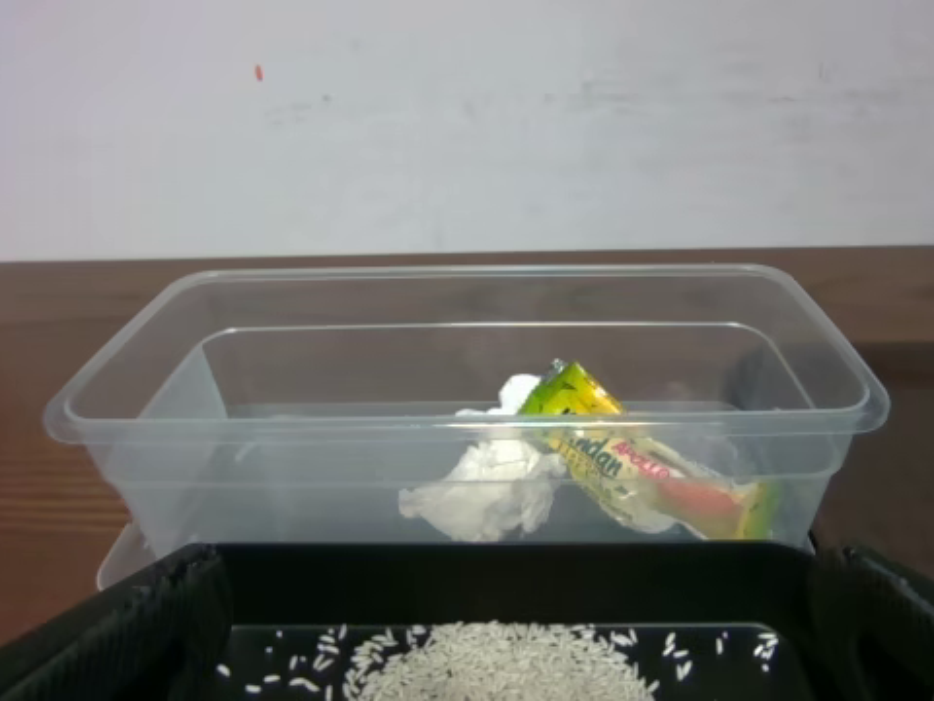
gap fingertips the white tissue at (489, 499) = 16 cm
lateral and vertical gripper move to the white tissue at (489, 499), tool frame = left by 1 cm and down by 9 cm
